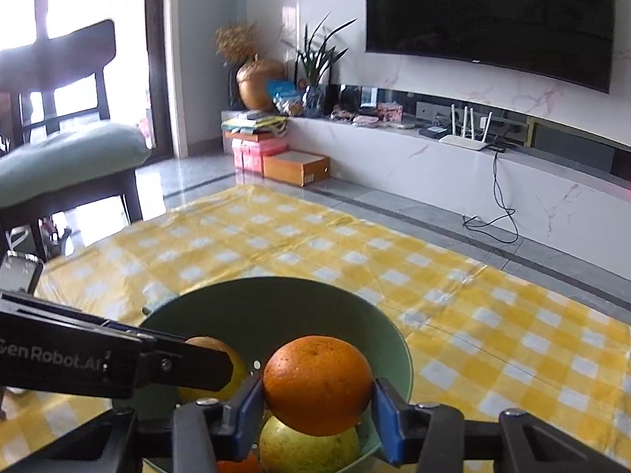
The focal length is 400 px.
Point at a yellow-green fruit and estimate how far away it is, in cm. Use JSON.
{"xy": [293, 457], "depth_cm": 21.2}
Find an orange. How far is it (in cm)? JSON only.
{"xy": [317, 381], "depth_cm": 13.3}
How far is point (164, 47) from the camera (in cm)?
215.9
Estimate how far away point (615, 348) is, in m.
0.35
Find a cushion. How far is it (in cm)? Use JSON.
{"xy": [70, 159], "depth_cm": 72.8}
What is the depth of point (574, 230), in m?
1.33
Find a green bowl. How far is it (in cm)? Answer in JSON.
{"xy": [255, 314], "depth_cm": 33.1}
